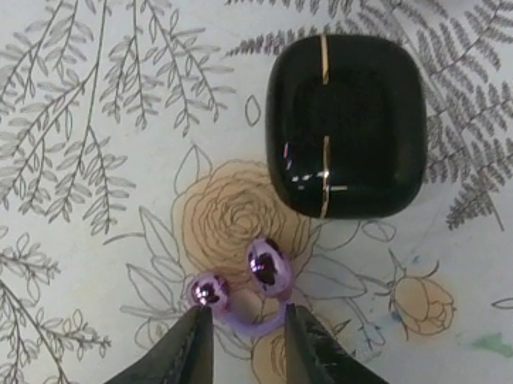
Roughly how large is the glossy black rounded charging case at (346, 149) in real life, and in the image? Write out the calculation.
Real size ≈ 5.2 cm
Opposite edges: (346, 36), (346, 217)
Apparent size = 217 - 36 = 181 px
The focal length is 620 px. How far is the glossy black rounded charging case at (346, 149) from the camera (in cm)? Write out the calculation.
Depth = focal length · real size / apparent size = 620 · 5.2 / 181 = 17.8 cm
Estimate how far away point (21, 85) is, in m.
0.188
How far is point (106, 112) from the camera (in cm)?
18.7
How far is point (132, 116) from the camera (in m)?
0.187
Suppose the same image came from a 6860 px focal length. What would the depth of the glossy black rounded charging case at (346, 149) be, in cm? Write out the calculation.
Depth = focal length · real size / apparent size = 6860 · 5.2 / 181 = 197.1 cm
